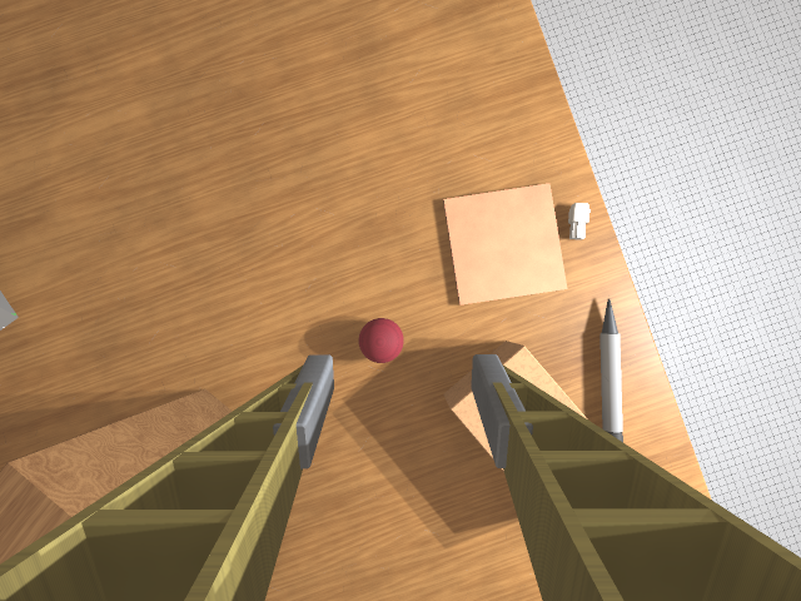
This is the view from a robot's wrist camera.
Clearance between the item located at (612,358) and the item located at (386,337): 18.4 cm
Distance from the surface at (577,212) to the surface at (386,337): 21.2 cm
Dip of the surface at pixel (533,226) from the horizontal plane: 0°
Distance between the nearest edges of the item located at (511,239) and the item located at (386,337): 6.1 cm
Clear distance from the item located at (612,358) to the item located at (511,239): 3.8 cm
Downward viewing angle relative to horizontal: 88°
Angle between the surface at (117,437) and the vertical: 0°
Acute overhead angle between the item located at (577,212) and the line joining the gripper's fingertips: 84°
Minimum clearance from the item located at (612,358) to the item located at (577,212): 6.0 cm
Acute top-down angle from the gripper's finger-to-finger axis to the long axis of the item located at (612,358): 90°
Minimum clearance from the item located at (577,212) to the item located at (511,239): 1.1 cm
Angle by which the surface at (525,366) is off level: 0°
